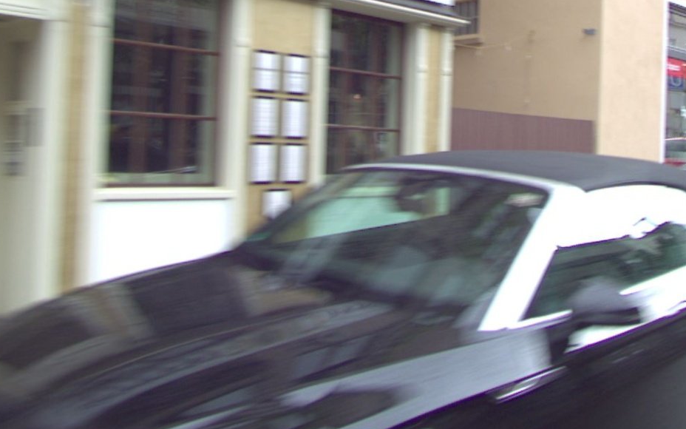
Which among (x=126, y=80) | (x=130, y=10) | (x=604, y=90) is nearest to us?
(x=130, y=10)

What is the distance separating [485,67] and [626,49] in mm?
1976

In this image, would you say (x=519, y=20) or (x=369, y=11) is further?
(x=519, y=20)

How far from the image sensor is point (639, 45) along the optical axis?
9757mm

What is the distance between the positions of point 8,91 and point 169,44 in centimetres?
123

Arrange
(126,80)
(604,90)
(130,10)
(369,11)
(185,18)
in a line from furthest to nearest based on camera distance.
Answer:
(126,80), (604,90), (130,10), (369,11), (185,18)

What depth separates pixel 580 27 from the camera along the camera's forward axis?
943 centimetres

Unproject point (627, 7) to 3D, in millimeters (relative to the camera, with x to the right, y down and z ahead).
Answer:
(3746, -2610, 9458)

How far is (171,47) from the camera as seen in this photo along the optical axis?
5508 mm

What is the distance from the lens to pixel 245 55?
5683 mm

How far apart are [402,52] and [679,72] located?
5710 millimetres

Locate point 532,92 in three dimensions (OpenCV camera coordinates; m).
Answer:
(2.62, -1.63, 10.05)

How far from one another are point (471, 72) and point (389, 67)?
385 cm

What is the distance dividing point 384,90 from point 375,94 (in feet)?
2.38

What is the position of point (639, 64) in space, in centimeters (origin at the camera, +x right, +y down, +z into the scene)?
(401, -195, 980)

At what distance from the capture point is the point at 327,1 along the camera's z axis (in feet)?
20.0

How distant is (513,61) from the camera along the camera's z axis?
10.3 m

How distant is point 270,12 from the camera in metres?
5.76

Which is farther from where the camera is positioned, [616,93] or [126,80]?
[126,80]

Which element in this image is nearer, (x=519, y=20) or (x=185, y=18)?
(x=185, y=18)

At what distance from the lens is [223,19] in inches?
224

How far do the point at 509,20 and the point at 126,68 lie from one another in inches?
249

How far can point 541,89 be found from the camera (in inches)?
391
